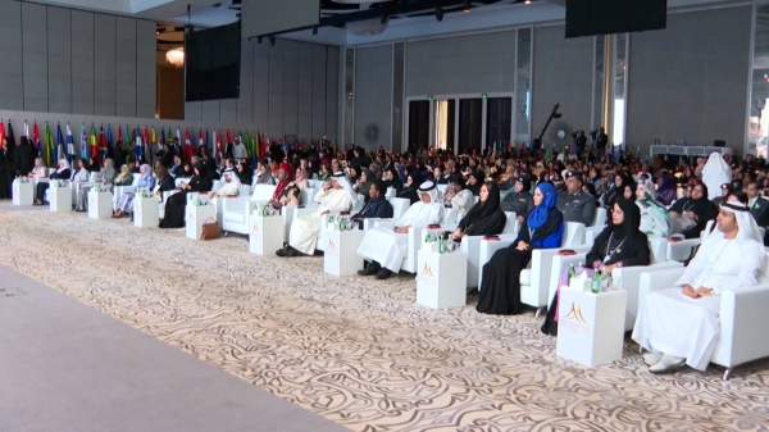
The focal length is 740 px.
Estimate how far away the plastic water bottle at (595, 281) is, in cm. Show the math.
Endpoints: (596, 269), (595, 293)
Actual size ≈ 16.5 cm
Apparent size = √((596 − 595)² + (293 − 269)²) = 24 px
Depth = focal length × actual size ÷ apparent size = 740 × 16.5 ÷ 24 = 508.8 cm
